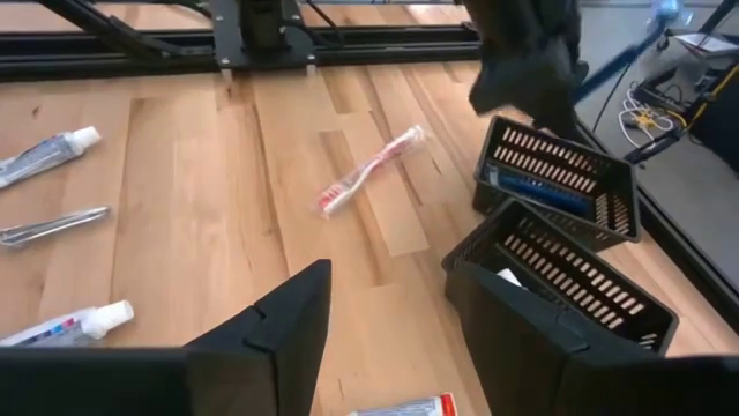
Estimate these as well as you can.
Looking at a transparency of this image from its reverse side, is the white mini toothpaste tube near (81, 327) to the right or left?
right
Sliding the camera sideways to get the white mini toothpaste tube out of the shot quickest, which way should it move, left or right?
right
